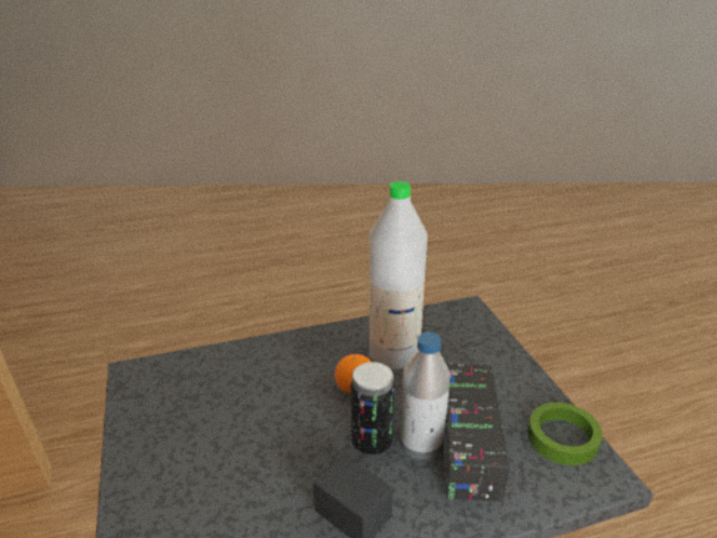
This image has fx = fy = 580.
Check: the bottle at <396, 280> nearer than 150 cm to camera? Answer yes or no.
Yes

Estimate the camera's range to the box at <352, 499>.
67.8 cm

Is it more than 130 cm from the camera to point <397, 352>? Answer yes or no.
No

